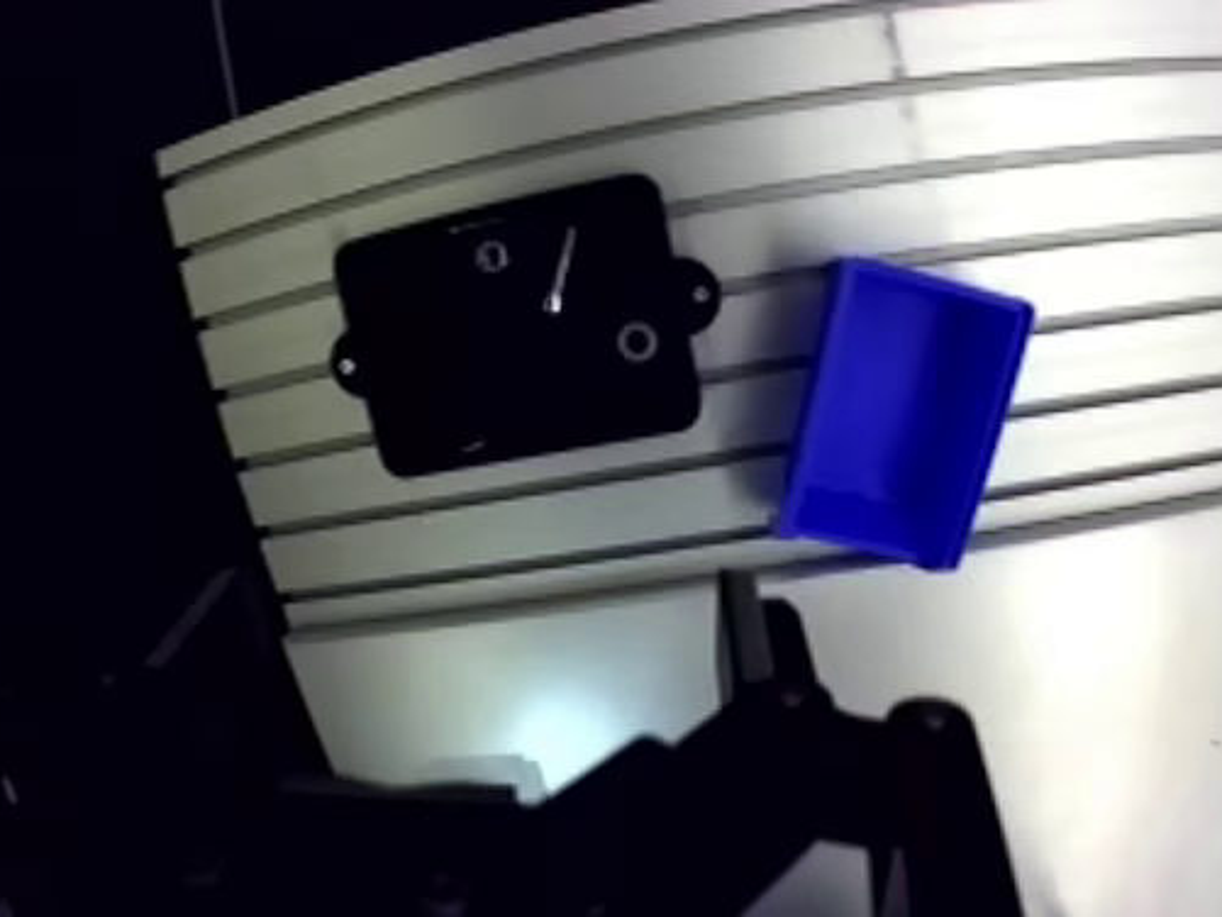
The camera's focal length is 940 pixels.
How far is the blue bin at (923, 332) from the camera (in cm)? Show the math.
Actual size ≈ 16.2 cm
Opposite edges: (872, 553), (936, 280)
Size in the image = sqrt((936 - 872)^2 + (553 - 280)^2) = 280 px
Distance = focal length * actual size / size in the image = 940 * 16.2 / 280 = 54.4 cm
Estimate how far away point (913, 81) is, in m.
0.485
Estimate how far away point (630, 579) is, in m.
0.595
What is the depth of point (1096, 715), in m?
0.579
